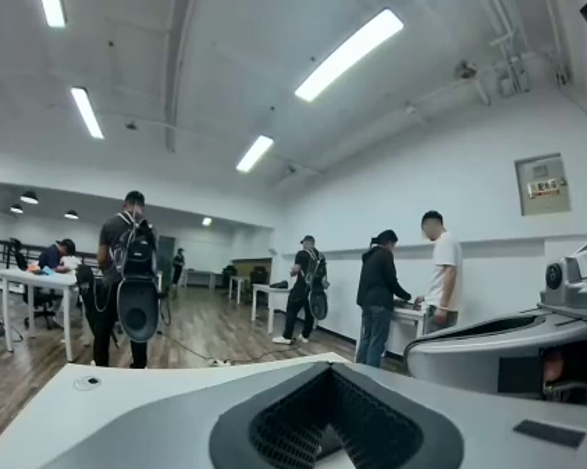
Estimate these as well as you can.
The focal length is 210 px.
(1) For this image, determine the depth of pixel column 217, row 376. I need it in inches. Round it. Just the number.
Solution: 18
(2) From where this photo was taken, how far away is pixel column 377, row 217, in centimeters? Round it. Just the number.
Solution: 288
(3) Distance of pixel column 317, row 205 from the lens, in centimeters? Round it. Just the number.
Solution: 414
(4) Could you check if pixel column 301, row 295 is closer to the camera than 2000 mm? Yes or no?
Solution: no
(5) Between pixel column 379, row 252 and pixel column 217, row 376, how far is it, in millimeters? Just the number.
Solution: 1825
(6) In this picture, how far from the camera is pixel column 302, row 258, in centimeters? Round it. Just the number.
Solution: 298
